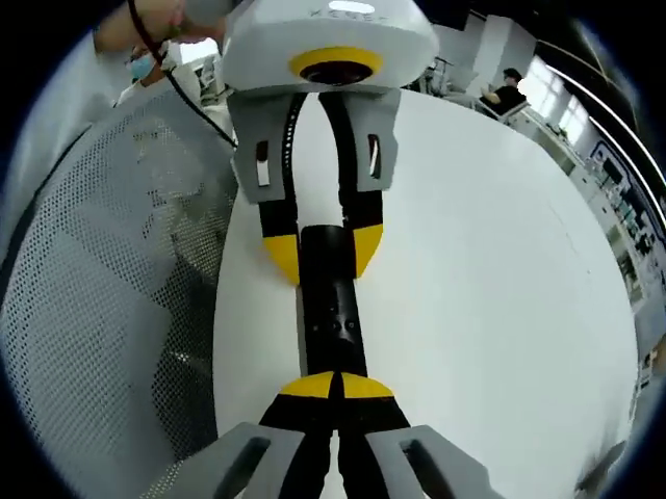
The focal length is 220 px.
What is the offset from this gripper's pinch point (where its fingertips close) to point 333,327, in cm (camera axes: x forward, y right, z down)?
(1.9, -1.2, -1.3)

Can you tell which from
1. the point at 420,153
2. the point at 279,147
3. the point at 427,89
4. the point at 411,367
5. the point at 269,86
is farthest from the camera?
the point at 427,89

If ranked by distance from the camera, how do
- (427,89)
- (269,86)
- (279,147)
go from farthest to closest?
(427,89), (279,147), (269,86)

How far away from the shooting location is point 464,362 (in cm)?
14.3

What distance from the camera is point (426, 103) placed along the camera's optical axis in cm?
44.7

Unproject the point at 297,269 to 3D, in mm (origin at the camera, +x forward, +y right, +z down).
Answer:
(156, -27, 3)

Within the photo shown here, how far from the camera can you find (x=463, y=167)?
27.9 centimetres

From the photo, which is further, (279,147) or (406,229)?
(406,229)

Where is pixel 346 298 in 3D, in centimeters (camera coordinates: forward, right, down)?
(15.9, 0.8, 2.4)

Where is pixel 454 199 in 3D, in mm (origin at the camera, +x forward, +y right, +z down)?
(236, 149, -84)

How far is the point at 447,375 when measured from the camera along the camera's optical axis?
138mm

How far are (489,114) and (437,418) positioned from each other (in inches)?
86.09

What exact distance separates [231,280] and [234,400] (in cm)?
9.6

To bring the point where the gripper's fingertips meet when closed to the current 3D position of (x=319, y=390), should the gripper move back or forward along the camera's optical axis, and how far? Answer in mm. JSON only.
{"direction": "back", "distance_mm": 43}

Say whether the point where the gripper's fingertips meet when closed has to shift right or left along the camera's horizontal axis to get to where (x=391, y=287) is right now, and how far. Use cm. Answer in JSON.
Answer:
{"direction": "right", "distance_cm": 3.5}

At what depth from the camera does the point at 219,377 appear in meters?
0.128

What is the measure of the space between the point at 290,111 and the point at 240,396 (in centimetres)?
18.2

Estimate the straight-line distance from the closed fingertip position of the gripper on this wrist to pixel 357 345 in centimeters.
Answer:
1.5

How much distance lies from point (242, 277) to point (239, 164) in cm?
9.4

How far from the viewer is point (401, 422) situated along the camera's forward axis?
59 mm

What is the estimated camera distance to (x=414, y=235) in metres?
0.201

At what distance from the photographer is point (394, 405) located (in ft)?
0.230

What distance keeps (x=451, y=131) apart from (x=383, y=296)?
1.373ft

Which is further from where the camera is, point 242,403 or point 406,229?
point 406,229

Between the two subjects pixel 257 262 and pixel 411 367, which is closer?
pixel 411 367

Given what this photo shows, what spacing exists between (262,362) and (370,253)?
11.1 centimetres

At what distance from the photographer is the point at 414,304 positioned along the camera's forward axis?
0.167 metres
